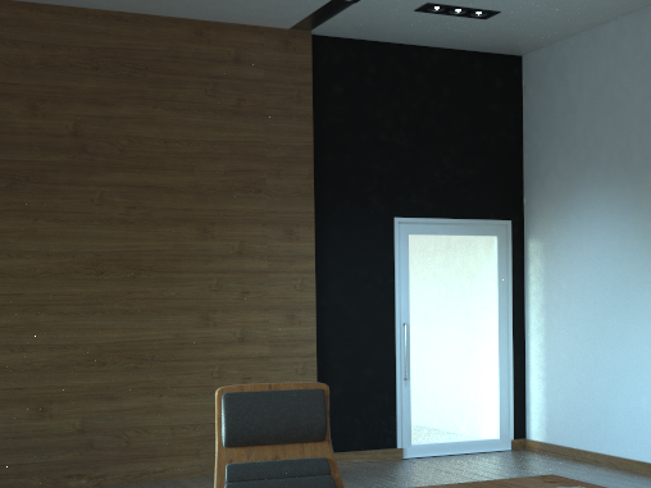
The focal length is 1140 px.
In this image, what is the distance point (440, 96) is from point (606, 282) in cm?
235

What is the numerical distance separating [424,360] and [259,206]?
207 cm

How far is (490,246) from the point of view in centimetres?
1052

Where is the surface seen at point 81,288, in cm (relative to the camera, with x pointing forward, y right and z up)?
(907, -188, -36)

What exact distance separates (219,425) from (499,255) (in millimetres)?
6996

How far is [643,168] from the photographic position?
8908 millimetres

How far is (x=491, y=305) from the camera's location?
10.5 metres

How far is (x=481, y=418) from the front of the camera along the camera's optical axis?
1039cm

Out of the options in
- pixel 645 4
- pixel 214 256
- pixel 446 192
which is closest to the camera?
pixel 645 4

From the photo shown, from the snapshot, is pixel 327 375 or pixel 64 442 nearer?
pixel 64 442

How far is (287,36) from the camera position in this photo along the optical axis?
980cm

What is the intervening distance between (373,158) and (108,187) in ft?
7.64

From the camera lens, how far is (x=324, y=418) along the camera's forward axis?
3907 mm

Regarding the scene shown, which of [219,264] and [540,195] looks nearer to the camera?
[219,264]

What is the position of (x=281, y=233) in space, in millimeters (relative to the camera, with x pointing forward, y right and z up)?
(9673, -364, 81)

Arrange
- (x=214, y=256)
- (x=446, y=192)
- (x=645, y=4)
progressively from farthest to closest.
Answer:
(x=446, y=192)
(x=214, y=256)
(x=645, y=4)

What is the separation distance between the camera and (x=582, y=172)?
9.73 m

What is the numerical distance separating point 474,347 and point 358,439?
1.42 m

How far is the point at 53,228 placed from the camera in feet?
29.6

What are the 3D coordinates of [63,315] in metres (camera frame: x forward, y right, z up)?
(9.01, -2.01, -0.56)

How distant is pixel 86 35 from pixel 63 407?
289 cm

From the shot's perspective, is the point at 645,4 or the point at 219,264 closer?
the point at 645,4

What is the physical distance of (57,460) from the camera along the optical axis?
8925 millimetres
